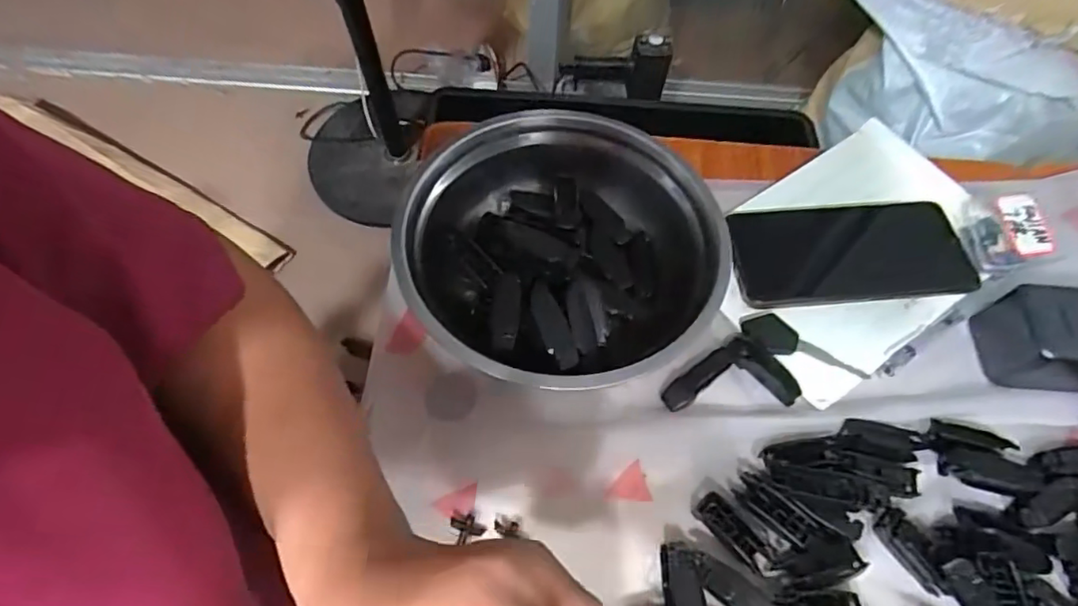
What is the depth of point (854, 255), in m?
0.421
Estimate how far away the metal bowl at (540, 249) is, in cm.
38.4
